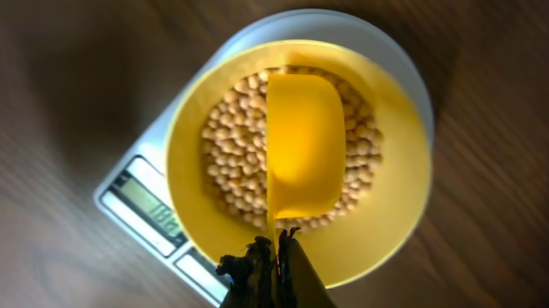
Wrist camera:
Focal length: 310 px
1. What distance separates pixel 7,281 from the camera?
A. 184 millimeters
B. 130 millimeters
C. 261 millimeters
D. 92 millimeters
C
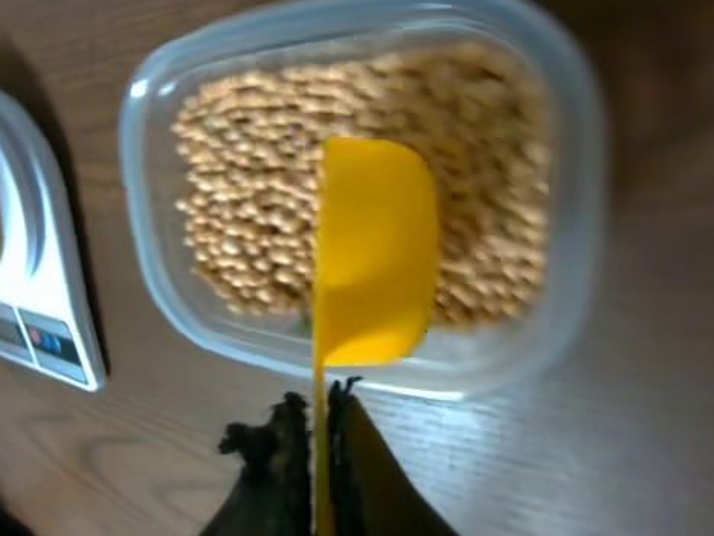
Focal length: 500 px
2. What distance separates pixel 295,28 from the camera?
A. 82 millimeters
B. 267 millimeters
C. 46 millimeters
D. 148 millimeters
D
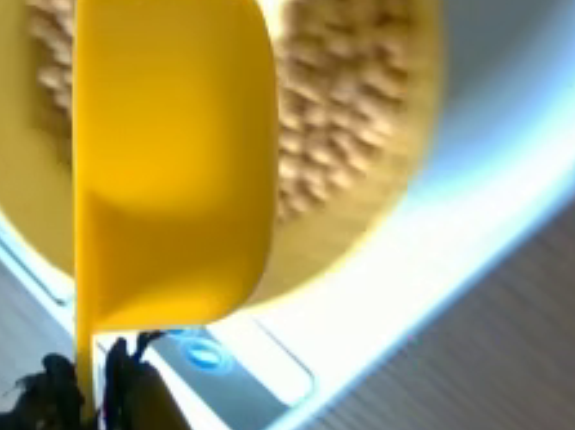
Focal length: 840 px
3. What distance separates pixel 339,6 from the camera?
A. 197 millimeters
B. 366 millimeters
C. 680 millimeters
A
